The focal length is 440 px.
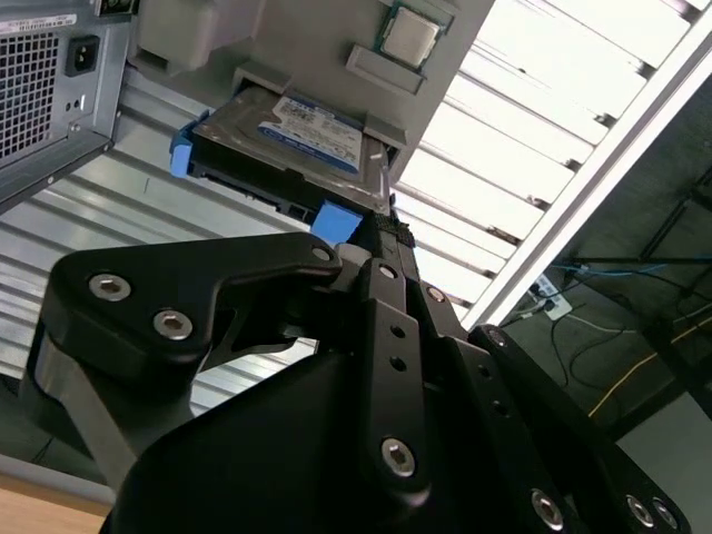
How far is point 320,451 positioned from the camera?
68 mm

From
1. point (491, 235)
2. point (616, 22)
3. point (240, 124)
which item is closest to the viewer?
point (240, 124)

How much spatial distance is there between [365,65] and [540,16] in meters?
0.126

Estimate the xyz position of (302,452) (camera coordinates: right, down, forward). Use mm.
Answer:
(-8, 28, 66)

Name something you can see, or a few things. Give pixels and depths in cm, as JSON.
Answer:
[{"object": "disk", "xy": [290, 138], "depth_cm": 24.2}]

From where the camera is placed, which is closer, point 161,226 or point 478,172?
point 478,172

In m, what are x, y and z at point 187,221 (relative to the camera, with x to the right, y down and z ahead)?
(-0.152, -0.039, 0.403)

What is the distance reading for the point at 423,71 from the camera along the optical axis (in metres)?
0.316

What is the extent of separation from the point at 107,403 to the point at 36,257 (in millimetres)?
460

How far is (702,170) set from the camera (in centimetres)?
116.6

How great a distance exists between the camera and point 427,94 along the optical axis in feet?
1.067

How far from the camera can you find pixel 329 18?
0.302m

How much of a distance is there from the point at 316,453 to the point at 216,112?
8.06 inches

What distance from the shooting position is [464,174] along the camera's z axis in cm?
36.7

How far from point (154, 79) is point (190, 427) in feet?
1.116

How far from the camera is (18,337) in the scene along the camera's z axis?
489 millimetres

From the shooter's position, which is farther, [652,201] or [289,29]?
[652,201]

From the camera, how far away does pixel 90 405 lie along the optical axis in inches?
2.66
